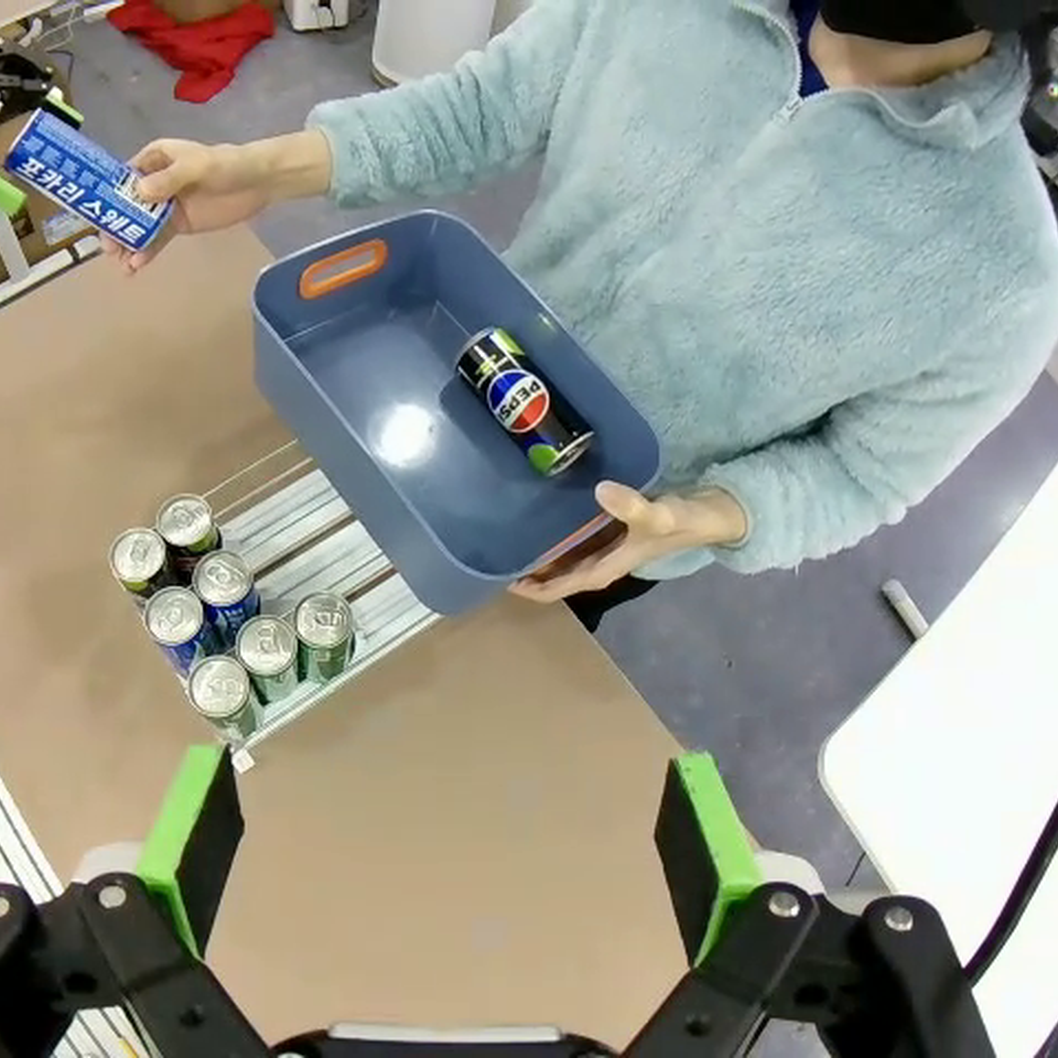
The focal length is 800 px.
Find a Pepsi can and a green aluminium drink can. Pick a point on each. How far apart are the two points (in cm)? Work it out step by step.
Pepsi can: pixel (547, 428), depth ≈ 60.6 cm
Green aluminium drink can: pixel (320, 616), depth ≈ 66.2 cm
Gap in the image plane ≈ 23.6 cm
Depth gap = 66.2 - 60.6 = 5.6 cm
Straight-line distance = √(gap in the image plane² + depth gap²) = √(23.6² + 5.6²) = 24.3 cm
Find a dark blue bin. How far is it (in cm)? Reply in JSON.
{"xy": [364, 318], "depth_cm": 65.9}
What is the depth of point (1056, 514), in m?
1.006
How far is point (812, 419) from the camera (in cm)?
62.6
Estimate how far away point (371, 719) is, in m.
0.772
